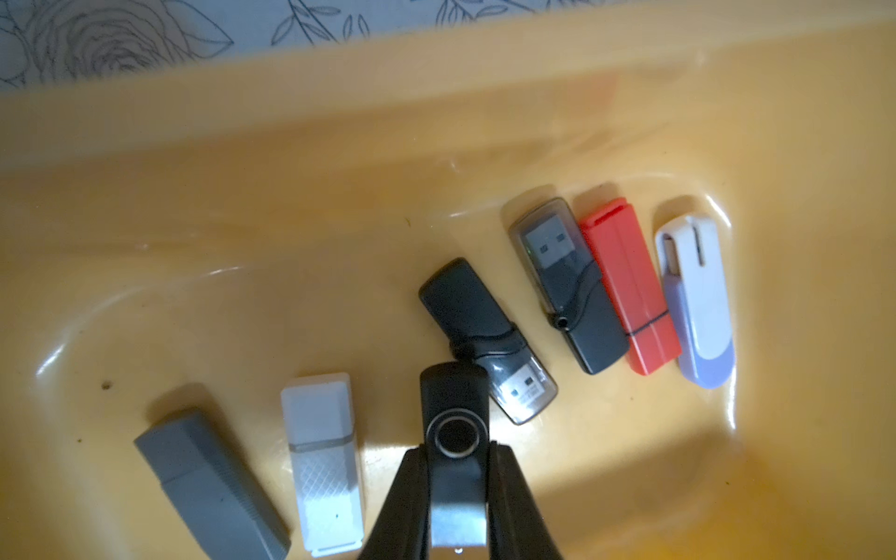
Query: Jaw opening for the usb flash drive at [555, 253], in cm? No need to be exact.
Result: 2
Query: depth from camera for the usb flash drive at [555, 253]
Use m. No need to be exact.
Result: 0.10
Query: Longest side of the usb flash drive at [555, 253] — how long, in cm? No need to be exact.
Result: 5
